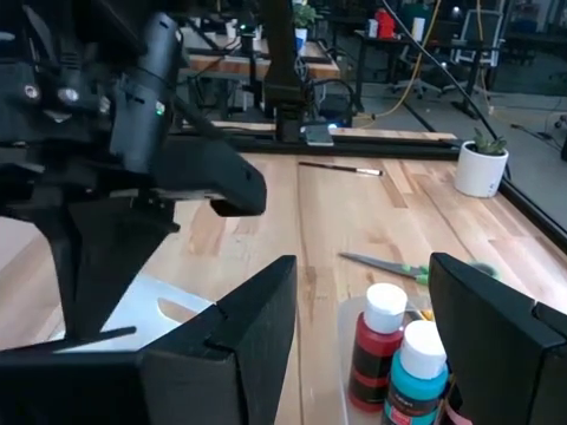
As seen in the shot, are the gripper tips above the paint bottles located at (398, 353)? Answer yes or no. Yes.
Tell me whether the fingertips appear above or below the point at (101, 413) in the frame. The fingertips appear above the point at (101, 413) in the frame.
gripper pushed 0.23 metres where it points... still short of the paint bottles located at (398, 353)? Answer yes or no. No.
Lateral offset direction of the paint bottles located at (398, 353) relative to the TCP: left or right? Right, that's it.
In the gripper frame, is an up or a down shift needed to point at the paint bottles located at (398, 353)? Go down.
